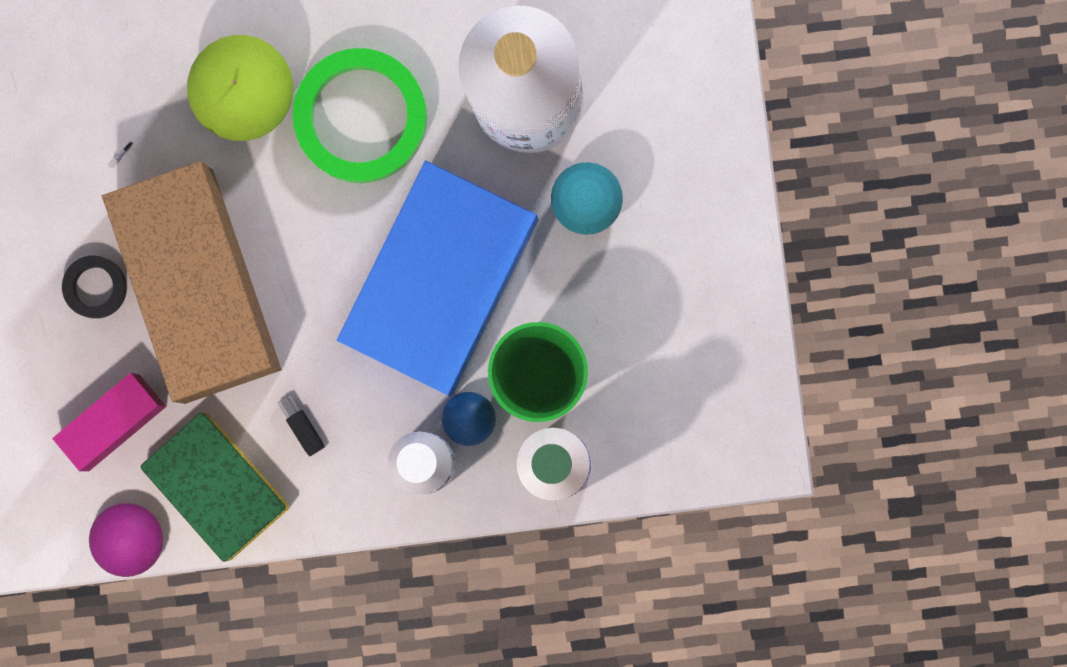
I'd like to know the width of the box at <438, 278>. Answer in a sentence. Edge to edge, the box at <438, 278> spans 0.10 m.
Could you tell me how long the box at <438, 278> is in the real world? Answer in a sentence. End to end, the box at <438, 278> spans about 0.16 m.
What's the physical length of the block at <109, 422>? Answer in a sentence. Lengthwise, the block at <109, 422> comes in at around 0.08 m.
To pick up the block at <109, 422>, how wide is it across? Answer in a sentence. A grasp on the block at <109, 422> requires a jaw opening of about 0.04 m.
